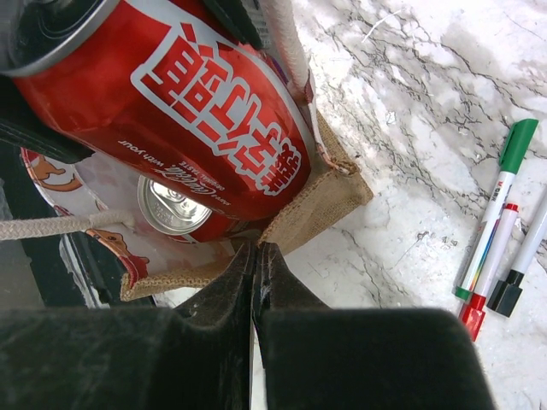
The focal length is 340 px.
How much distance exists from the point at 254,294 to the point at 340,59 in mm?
261

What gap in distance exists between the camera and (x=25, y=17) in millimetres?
79

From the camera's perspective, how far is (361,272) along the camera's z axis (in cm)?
27.8

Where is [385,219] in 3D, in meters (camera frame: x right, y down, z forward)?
(0.090, 0.010, 0.275)

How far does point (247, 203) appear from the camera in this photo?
0.451 ft

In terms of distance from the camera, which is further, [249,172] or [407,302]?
[407,302]

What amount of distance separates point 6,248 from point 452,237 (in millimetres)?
467

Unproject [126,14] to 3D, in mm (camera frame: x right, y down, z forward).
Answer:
(-31, -40, 70)

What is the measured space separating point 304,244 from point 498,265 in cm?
14.7

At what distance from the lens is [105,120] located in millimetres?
82

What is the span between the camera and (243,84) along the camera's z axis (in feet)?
0.318

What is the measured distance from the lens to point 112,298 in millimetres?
345

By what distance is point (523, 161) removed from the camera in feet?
0.820

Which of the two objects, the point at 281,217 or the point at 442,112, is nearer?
the point at 281,217

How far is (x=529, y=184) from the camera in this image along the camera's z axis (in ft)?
0.814

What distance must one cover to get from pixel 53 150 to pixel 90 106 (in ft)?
0.120

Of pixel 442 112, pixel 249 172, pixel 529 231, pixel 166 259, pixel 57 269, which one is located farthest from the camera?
pixel 57 269
